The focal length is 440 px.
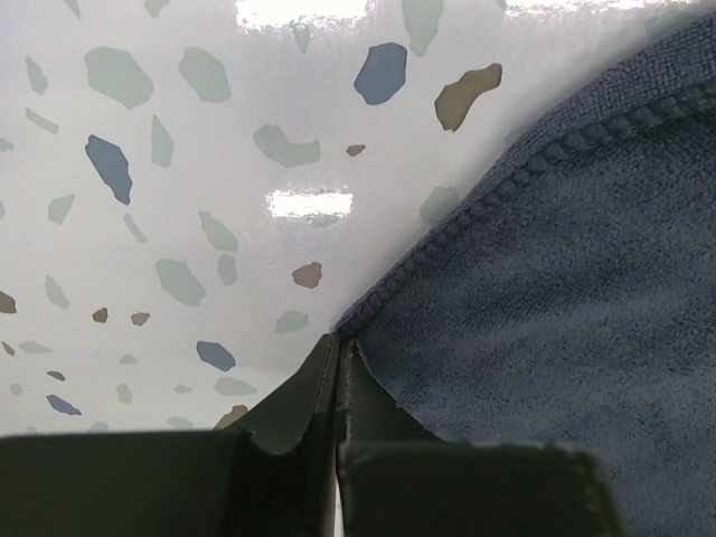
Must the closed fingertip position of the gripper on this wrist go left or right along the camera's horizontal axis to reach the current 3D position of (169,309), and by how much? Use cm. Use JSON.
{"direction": "left", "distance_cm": 6.3}

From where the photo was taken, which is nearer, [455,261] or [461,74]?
[461,74]

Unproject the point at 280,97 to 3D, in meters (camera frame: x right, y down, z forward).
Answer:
(-0.023, -0.047, 0.118)

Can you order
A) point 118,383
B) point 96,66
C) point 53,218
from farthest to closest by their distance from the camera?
point 118,383 > point 53,218 > point 96,66

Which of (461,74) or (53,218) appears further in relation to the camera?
(53,218)

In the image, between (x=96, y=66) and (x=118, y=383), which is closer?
(x=96, y=66)

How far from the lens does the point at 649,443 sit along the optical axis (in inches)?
5.66

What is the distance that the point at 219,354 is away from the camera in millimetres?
163

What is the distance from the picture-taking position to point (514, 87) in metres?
0.108

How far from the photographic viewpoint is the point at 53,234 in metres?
0.151

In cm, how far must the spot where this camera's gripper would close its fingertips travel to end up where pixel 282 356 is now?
2.5

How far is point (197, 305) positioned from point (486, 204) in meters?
0.104

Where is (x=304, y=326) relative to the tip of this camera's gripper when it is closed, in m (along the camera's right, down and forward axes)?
(-0.013, -0.006, 0.003)

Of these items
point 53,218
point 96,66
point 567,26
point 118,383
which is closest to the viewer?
point 567,26

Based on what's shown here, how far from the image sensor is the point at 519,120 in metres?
0.111

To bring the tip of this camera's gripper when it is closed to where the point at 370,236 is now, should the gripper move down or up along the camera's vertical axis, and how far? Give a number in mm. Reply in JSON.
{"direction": "up", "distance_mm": 35}

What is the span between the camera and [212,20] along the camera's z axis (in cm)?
11.2

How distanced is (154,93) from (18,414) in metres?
0.172

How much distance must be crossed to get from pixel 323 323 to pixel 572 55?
0.345 ft

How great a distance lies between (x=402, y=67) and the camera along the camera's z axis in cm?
11.0

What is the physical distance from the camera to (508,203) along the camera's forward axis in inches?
4.67

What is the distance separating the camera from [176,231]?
142 millimetres

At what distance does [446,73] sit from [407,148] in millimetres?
21

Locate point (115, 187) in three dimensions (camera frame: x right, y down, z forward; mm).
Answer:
(-80, -27, 139)

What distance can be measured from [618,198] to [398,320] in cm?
7.2

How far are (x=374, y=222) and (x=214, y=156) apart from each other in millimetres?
51

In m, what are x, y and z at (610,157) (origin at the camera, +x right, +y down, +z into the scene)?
(0.061, -0.029, 0.108)
